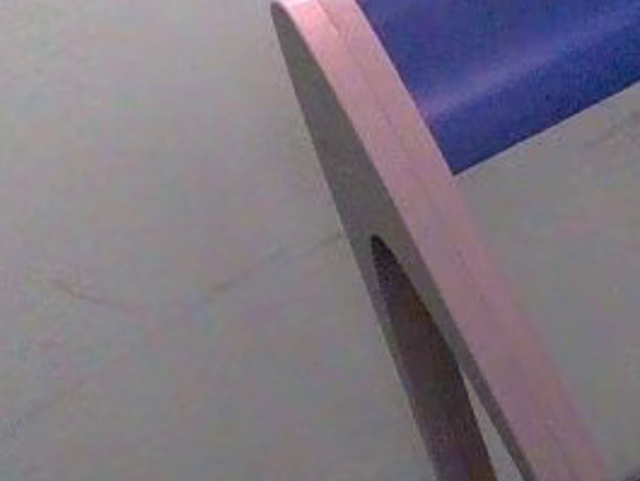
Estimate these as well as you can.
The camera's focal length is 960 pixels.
Prompt: What's the distance between the spot at column 626, row 462 and the spot at column 102, row 329?
[a] 24.4 centimetres
[b] 6.3 centimetres
[c] 12.4 centimetres
Response: a

Prompt: What's the depth of the spot at column 621, row 443 in this frame?
[a] 82.2 centimetres
[b] 155.2 centimetres
[c] 43.5 centimetres
Response: c

Prompt: Please compare the spot at column 10, row 153 and the spot at column 626, row 462 and say which is nearer to the camera.
[a] the spot at column 10, row 153
[b] the spot at column 626, row 462
Response: a

Prompt: What's the depth to the spot at column 590, row 252?
[a] 19.3 centimetres
[b] 41.9 centimetres
Response: b

Prompt: How far is the spot at column 332, row 465 from me, looking through this camera?
[a] 25.9 centimetres
[b] 41.3 centimetres
Response: b

Prompt: Does the spot at column 525, row 218 lie beyond 20 centimetres of the camera?
[a] No
[b] Yes
Response: b

Prompt: At what distance from the camera does the spot at column 102, row 329 appear?
[a] 60.7 centimetres
[b] 38.1 centimetres
Response: b

